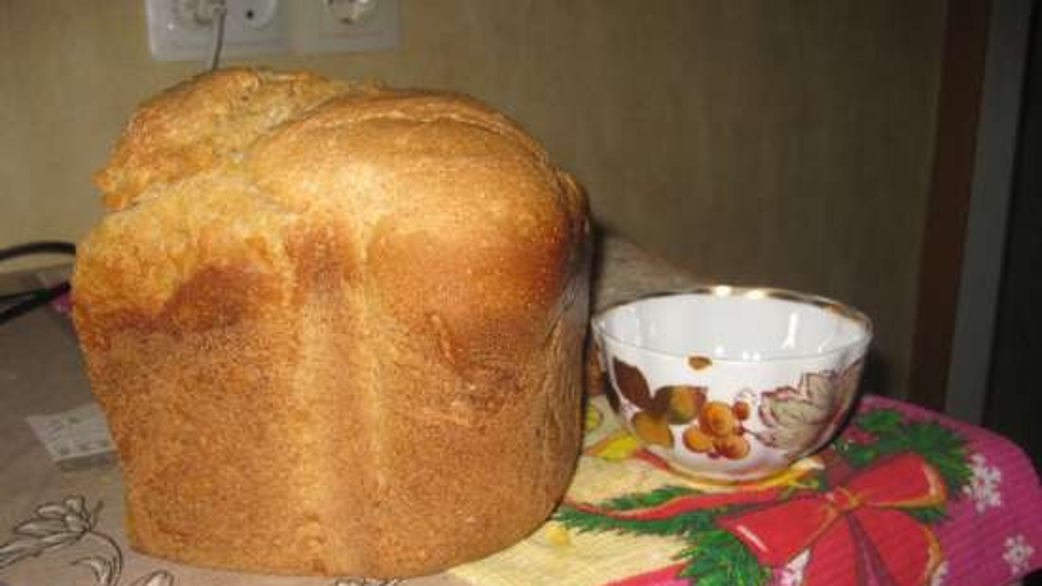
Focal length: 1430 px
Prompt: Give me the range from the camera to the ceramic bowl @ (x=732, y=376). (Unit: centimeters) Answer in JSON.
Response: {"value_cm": 56.2}

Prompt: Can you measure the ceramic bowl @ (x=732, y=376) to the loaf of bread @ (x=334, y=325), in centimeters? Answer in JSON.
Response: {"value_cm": 15.8}

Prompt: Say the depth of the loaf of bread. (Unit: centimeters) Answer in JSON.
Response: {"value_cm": 51.9}

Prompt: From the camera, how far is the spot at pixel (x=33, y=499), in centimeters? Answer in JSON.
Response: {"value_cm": 58.1}

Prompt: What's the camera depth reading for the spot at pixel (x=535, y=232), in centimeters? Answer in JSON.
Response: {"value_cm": 50.1}

